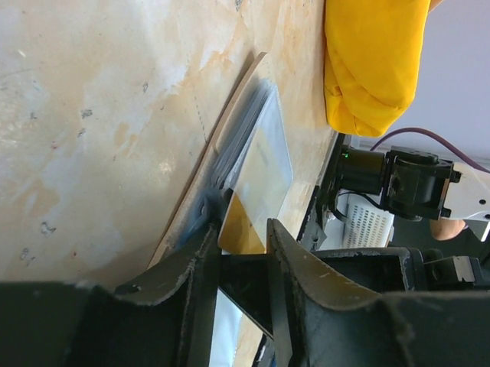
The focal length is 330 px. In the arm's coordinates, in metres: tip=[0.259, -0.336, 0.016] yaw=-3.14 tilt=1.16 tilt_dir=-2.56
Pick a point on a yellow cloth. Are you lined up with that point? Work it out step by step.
Yellow cloth: at (374, 28)
Spot straight below the gripper: (237, 225)
Error right in the image ≈ 0.179 m
Error up in the image ≈ 0.097 m
Image right, in the arm's axes = (cos(yaw), sin(yaw)) = (cos(-3.14), sin(-3.14)) = (-1.000, -0.002)
Image up, in the arm's axes = (-sin(yaw), cos(yaw)) = (0.002, -1.000)
Move = error right × image right + error up × image up = 0.179 × (-1.000, -0.002) + 0.097 × (0.002, -1.000) = (-0.179, -0.097) m
Goal = tip + move = (0.259, -0.336) + (-0.179, -0.097) = (0.080, -0.433) m
Length of the move = √((-0.179)² + (-0.097)²) = 0.204 m
Lined up (within 0.02 m)? 0.204 ≥ 0.02, so no
